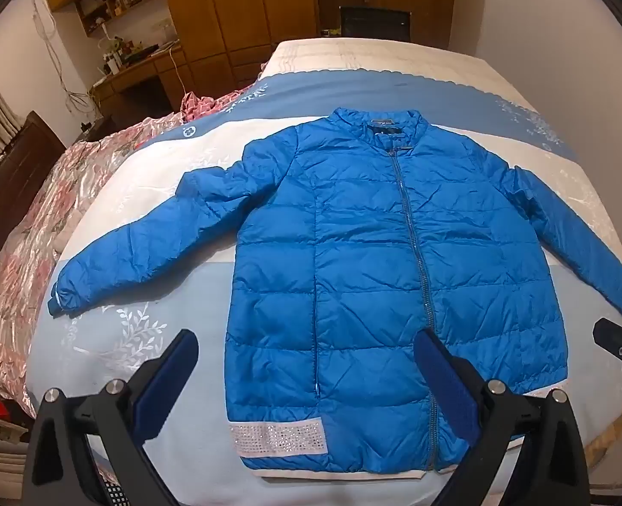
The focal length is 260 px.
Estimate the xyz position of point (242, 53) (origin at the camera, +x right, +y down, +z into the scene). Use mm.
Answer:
(-537, -1599, 1609)

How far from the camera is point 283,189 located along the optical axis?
37.7cm

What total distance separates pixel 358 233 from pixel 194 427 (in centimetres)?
31.7

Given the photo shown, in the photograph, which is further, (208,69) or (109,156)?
(208,69)

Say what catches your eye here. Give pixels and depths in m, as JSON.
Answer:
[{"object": "bed", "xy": [391, 60], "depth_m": 0.703}, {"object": "blue puffer jacket", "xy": [374, 253], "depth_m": 0.309}]

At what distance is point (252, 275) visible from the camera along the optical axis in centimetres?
30.8

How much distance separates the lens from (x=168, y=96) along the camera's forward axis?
6.084 feet

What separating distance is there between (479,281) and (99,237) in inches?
24.15

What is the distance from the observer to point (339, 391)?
0.778 ft

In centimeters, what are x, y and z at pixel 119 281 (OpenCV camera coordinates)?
(-29.5, 4.2, 32.6)

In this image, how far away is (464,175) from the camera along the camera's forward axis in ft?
1.261

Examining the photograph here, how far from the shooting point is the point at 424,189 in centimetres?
37.2

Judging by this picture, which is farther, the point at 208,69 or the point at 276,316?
the point at 208,69

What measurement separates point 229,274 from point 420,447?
31.1 centimetres

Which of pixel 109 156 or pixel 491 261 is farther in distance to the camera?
pixel 109 156

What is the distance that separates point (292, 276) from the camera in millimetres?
304

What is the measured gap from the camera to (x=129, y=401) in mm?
58

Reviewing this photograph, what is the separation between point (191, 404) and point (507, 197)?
0.561 m
